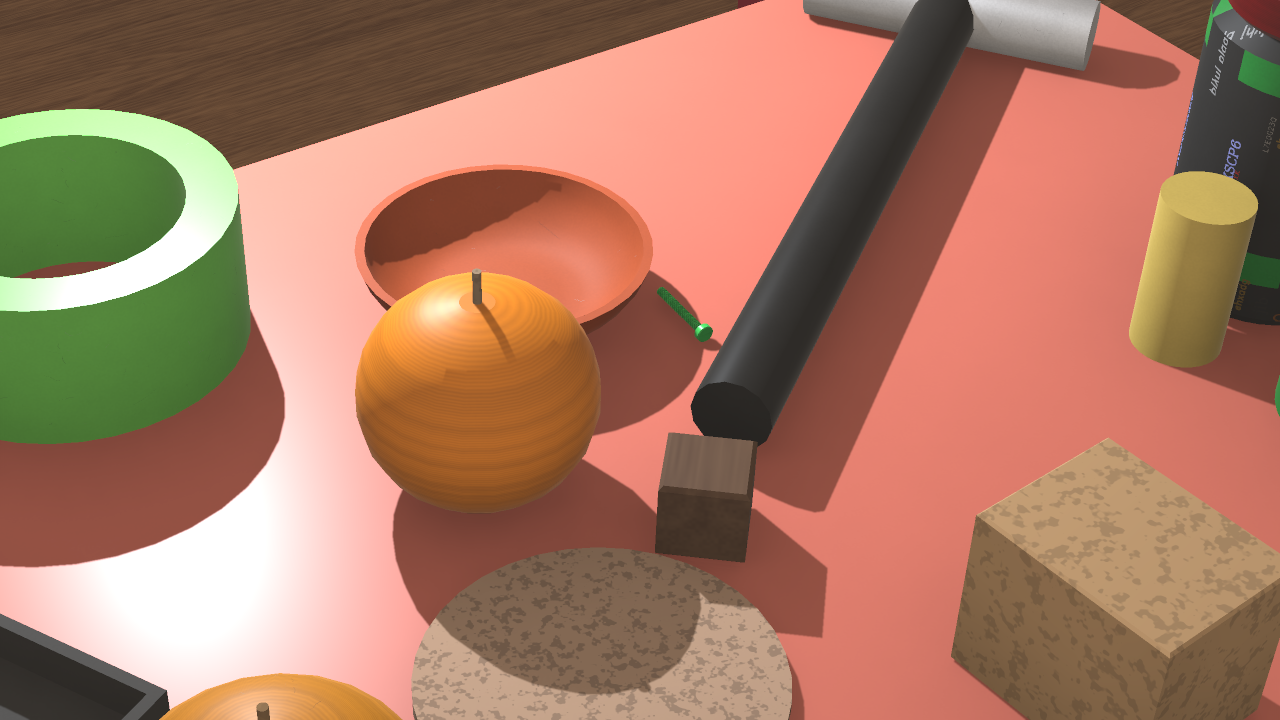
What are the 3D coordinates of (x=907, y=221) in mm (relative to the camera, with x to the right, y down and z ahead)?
(91, -47, 716)

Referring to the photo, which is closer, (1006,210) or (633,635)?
(633,635)

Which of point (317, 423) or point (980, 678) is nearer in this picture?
point (980, 678)

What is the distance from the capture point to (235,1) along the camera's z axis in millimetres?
2505

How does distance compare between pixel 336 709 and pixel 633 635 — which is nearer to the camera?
pixel 336 709

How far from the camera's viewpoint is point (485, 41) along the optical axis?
96.50 inches

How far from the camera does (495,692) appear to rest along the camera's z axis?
1.753 feet

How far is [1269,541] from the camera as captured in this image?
1.953 feet

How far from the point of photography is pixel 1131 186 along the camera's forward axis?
738 mm

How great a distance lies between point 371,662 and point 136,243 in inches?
7.69

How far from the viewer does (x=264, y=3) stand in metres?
2.504

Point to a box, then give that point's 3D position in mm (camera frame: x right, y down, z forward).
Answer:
[1117,598], at (114, 57, 500)

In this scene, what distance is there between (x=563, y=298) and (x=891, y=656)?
17.5cm

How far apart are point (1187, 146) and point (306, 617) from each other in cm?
31.3

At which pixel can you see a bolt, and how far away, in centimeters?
(699,328), 65.6 centimeters

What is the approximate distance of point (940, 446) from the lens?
623 millimetres

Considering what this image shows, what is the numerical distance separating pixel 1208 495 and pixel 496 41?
1916mm

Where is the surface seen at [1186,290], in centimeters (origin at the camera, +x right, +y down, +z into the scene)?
(16.6, -2.1, 64.0)

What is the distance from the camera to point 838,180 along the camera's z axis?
688 millimetres
